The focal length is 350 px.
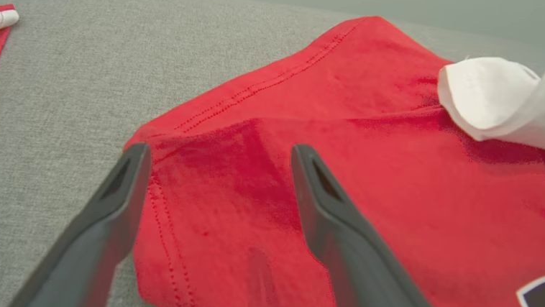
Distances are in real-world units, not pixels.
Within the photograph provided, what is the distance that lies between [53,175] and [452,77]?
8.26 inches

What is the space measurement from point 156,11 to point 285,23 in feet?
0.361

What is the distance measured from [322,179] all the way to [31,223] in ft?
0.377

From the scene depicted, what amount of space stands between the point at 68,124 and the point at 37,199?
4.5 centimetres

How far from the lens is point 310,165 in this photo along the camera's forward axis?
3.79 inches

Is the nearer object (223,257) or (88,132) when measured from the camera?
(223,257)

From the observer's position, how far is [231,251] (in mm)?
135

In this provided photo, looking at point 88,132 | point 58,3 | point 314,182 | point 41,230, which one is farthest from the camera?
point 58,3

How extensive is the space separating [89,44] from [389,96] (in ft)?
0.626

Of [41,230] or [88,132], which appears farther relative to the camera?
[88,132]

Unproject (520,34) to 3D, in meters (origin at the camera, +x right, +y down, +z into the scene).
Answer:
(0.471, -0.230, 0.740)

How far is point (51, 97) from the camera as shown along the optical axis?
0.563 feet

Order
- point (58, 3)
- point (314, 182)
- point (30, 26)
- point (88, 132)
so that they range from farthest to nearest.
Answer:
point (58, 3) → point (30, 26) → point (88, 132) → point (314, 182)

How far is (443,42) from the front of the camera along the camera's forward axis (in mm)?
352

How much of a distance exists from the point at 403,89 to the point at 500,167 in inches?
2.50

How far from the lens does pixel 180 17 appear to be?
26.7cm

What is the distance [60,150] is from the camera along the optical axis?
15.1cm

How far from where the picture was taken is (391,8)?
0.673 metres

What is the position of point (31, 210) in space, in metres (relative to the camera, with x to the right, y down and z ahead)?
(-0.098, 0.024, 0.130)

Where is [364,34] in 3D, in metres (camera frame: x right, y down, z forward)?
(0.063, -0.082, 0.253)

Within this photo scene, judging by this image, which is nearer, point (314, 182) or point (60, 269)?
point (60, 269)

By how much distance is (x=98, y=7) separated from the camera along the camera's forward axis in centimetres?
25.4

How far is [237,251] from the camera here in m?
0.135
